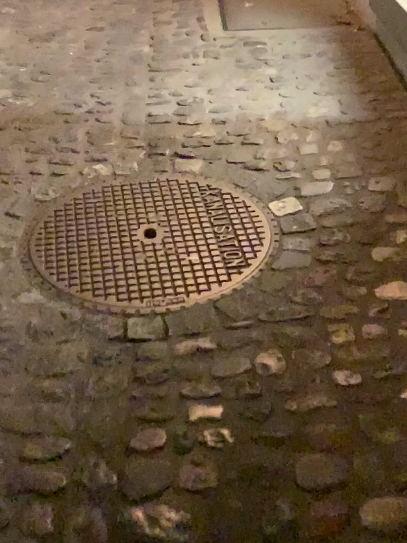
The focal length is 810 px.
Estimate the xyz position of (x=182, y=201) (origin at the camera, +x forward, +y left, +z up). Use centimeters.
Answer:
(244, 6, 21)

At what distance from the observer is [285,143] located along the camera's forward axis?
2722 millimetres

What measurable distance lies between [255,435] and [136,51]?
7.55 ft

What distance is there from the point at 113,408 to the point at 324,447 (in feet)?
1.47

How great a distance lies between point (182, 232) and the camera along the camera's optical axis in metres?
2.30

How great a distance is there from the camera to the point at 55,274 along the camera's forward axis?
2.15m

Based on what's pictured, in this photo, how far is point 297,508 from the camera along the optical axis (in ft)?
4.84

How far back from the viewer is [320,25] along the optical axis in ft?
12.2

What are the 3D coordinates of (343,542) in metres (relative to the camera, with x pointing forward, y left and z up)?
(1.41, -0.24, -0.47)

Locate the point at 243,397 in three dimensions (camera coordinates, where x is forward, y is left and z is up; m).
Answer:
(1.73, -0.09, -0.27)

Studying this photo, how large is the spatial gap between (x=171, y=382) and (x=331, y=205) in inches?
33.7

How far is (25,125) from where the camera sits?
2.88 metres

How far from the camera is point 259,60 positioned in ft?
11.1

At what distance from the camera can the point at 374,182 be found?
2462 millimetres

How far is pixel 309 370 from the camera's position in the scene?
1783mm
